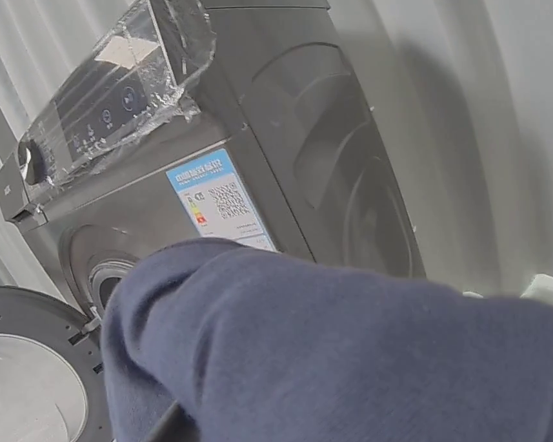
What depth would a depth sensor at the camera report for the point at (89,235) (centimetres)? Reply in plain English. Somewhere near 41.6 centimetres.
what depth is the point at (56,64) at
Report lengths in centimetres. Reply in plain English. About 96.5 centimetres.
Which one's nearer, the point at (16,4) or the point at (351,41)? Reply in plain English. Pretty sure it's the point at (351,41).
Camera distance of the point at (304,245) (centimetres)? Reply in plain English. I'd say 27.8 centimetres.
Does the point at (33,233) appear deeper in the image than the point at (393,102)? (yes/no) No.
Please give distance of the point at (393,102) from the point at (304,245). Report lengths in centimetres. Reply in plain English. Somewhere around 54.3 centimetres.
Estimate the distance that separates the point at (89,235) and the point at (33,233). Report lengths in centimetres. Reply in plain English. 19.2 centimetres
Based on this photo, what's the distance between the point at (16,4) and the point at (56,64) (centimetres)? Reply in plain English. Close to 32.9 centimetres.
